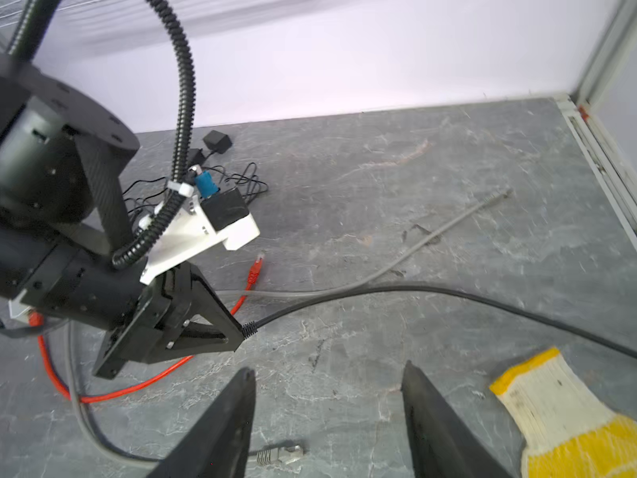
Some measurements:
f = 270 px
Camera distance of the surface at column 167, row 69?
=> around 599 mm
How long would a straight line from the surface at column 167, row 69 to the surface at column 405, row 438 be?
=> around 756 mm
How long would a straight line from the surface at column 176, row 249 to the surface at column 317, row 316 be?
=> around 187 mm
Let me know whether the surface at column 176, row 249 is farther from the camera than 320 mm. Yes or no?
=> no
What distance separates the surface at column 266, row 58 from the surface at column 453, row 53?
=> around 359 mm
Give me the range from the camera to the surface at column 266, row 58.
=> around 538 mm
